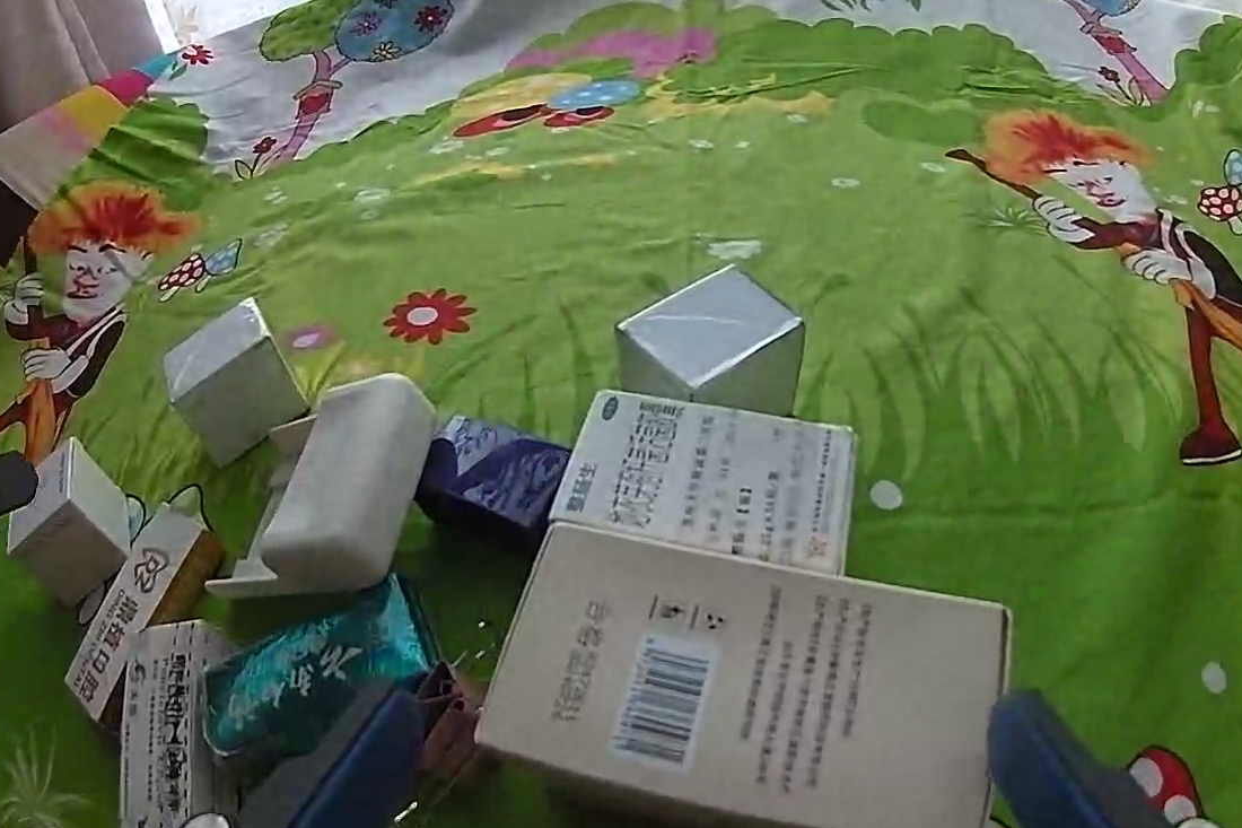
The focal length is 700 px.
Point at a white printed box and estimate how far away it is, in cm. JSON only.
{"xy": [728, 485], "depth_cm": 16.2}
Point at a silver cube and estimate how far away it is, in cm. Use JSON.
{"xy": [714, 347], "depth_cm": 18.5}
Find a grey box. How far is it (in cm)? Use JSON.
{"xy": [227, 377], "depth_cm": 20.2}
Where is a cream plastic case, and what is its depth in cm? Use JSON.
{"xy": [347, 494], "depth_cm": 16.1}
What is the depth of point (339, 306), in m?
0.271
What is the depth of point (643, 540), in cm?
14.3
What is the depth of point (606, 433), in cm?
17.1
